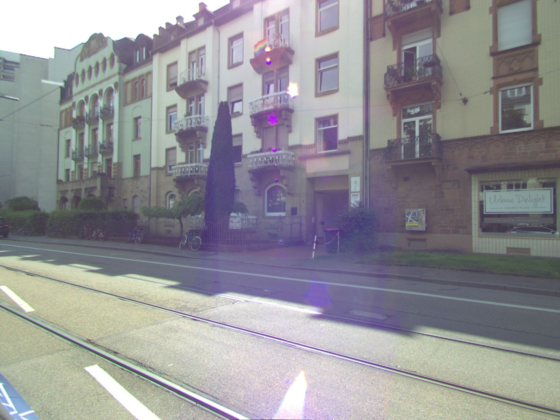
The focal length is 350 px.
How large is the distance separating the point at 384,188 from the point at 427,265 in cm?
735

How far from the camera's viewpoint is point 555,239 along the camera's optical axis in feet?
45.2

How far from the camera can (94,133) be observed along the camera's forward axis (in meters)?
36.9

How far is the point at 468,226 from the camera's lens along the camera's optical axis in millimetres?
15626

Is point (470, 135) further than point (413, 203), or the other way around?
point (413, 203)

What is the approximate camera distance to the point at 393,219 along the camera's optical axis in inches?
693

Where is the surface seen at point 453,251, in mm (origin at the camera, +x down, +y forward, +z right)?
(1545, 13357, 6566)

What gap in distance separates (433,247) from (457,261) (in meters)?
5.34

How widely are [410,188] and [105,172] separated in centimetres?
2976

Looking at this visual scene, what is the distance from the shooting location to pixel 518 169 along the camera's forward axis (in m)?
14.5

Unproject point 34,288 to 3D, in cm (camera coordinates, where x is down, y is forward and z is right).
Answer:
(164, 740, -526)

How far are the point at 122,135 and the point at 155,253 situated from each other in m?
21.5

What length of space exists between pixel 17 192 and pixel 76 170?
2038 centimetres

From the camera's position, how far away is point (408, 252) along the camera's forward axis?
1468cm

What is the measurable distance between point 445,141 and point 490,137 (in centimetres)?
177

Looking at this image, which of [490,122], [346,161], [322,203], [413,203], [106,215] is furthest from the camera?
[106,215]

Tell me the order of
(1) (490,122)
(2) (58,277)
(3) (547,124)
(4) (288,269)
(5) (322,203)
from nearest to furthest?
1. (2) (58,277)
2. (4) (288,269)
3. (3) (547,124)
4. (1) (490,122)
5. (5) (322,203)

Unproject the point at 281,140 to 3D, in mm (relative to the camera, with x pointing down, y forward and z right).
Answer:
(-4228, 21817, 67)

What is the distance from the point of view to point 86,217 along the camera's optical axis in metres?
25.8

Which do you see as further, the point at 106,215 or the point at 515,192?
the point at 106,215

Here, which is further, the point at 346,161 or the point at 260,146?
the point at 260,146

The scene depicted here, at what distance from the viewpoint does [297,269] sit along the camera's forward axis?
12.0 meters

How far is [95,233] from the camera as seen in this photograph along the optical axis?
77.0ft
